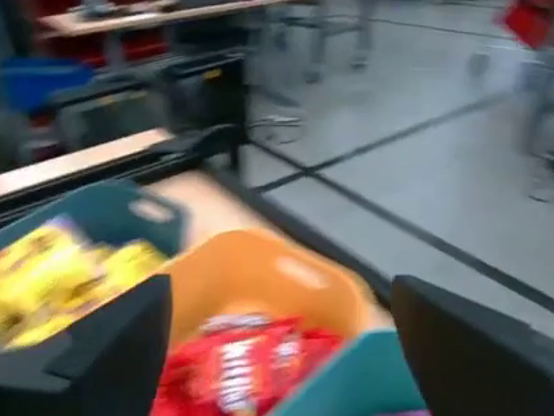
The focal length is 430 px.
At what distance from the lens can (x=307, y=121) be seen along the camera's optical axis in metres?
3.06

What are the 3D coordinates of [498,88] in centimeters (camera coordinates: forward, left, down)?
(349.5, -171.2, -92.6)

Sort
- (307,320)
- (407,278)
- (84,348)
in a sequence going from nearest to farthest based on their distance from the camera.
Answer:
(84,348) → (407,278) → (307,320)

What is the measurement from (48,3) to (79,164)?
2407mm

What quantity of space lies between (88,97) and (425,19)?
159.15 inches

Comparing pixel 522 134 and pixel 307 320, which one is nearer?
pixel 307 320

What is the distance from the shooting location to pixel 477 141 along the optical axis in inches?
107.27

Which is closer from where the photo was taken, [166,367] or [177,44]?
[166,367]

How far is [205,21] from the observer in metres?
2.73

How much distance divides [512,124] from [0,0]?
3.17 meters

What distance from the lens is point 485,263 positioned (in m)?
1.75

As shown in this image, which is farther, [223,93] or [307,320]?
[223,93]

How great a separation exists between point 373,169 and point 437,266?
2.756 ft

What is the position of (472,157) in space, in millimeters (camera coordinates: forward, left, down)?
(2537, -1098, -284)

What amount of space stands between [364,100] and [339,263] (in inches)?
123.87

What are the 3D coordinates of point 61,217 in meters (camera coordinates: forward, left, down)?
(0.411, 0.212, 0.009)

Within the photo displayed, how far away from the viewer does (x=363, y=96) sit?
3475 mm

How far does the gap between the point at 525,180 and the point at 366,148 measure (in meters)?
0.85

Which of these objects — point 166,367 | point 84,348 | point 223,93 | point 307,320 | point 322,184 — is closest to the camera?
point 84,348

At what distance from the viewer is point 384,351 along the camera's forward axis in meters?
0.27

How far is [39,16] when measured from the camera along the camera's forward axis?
8.081 feet

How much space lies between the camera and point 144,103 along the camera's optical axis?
7.950 feet

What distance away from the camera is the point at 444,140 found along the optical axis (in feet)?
9.00
